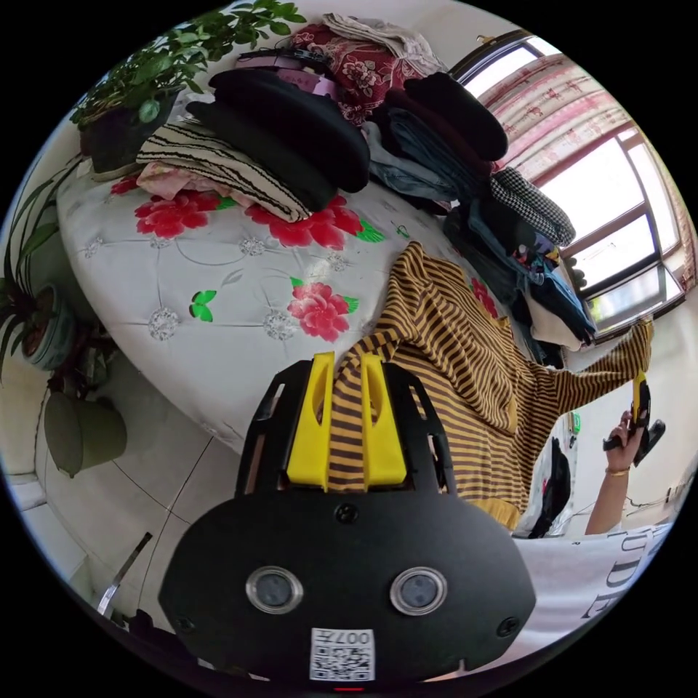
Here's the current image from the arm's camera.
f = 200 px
Prompt: Which one is less deep in the scene, pixel (396, 270) or pixel (270, 434)?
[A] pixel (270, 434)
[B] pixel (396, 270)
Response: [A] pixel (270, 434)

Prompt: Which one is less deep in the scene, pixel (355, 199) or pixel (194, 231)?
[A] pixel (194, 231)
[B] pixel (355, 199)
Response: [A] pixel (194, 231)

Prompt: Which one is less deep in the scene, pixel (263, 269) or pixel (496, 483)?
[A] pixel (263, 269)
[B] pixel (496, 483)
Response: [A] pixel (263, 269)

Prompt: Report the point-to-point distance between pixel (355, 199) and pixel (263, 269).
[A] 18.5 in
[B] 10.8 in
Response: [B] 10.8 in

Prompt: dist pixel (496, 483) to pixel (396, 270)?
[A] 17.7 in
[B] 27.2 in
Response: [A] 17.7 in

